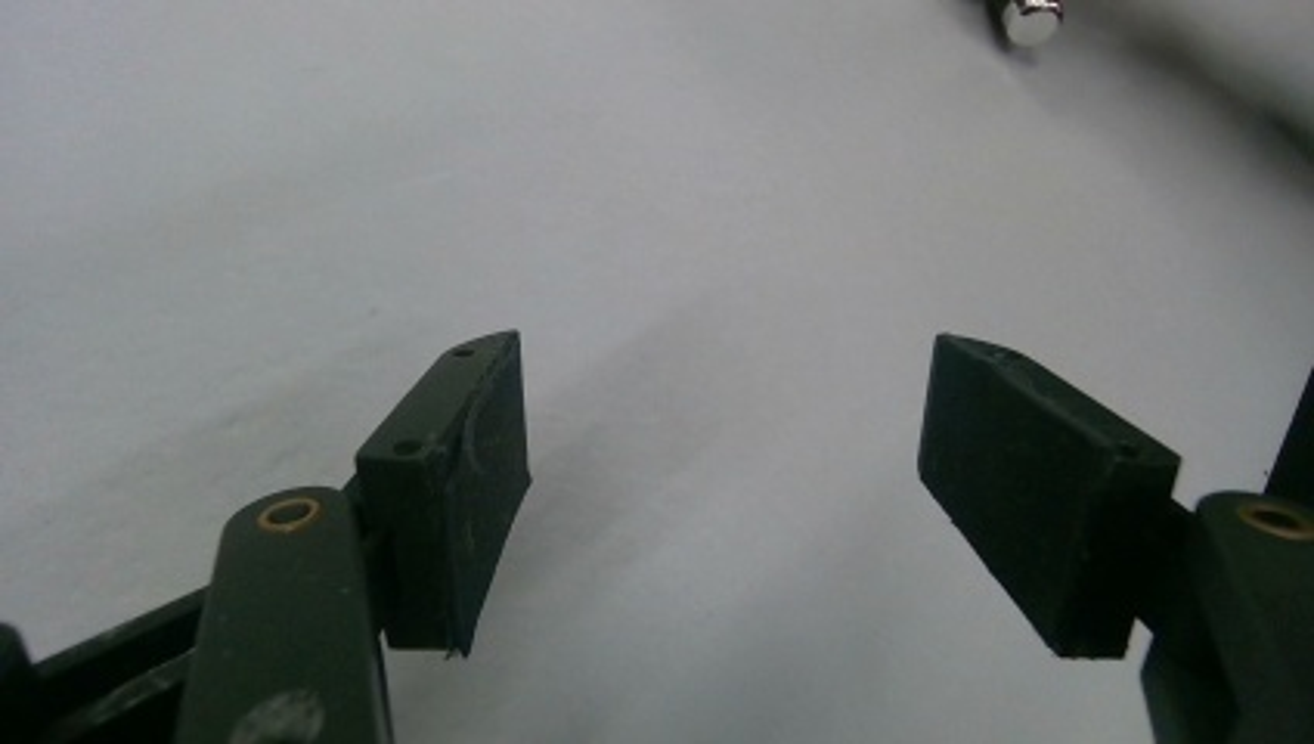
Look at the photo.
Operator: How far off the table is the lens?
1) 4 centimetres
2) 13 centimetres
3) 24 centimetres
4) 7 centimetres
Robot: 2
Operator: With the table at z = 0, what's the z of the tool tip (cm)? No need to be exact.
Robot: 4 centimetres
